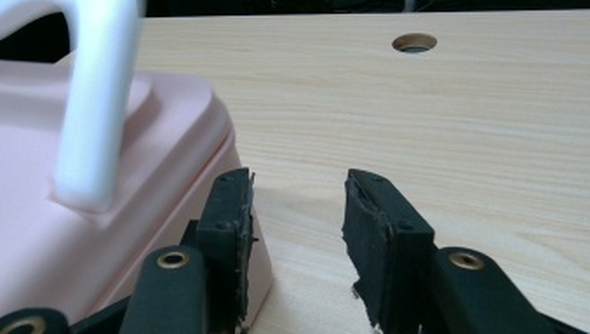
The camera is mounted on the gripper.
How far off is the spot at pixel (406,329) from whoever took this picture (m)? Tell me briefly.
Looking through the camera, the spot at pixel (406,329) is about 0.080 m away.
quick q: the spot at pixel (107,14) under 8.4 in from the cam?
Yes.
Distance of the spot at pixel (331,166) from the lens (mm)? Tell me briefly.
The depth of the spot at pixel (331,166) is 326 mm.
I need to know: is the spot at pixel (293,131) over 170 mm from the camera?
Yes.
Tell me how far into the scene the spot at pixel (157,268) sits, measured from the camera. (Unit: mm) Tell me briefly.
From where the picture was taken, the spot at pixel (157,268) is about 66 mm away.
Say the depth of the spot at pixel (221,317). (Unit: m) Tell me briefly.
The estimated depth of the spot at pixel (221,317) from the camera is 0.076 m.
